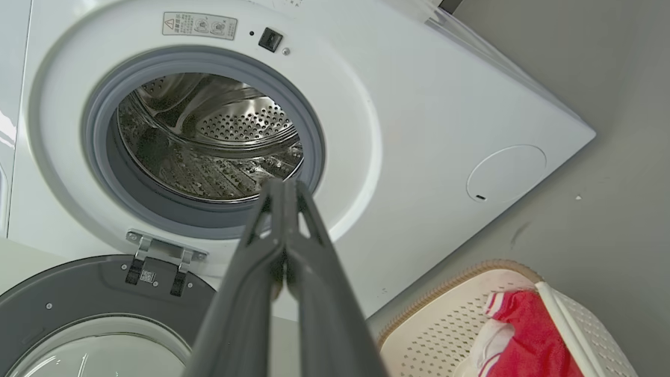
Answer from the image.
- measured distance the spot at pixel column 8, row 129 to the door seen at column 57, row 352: 31 centimeters
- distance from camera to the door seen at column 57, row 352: 46 centimeters
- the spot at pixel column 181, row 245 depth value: 63 centimeters
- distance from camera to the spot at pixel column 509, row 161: 56 centimeters
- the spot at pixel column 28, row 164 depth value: 46 centimeters
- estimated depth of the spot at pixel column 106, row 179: 51 centimeters
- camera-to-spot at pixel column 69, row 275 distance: 50 centimeters
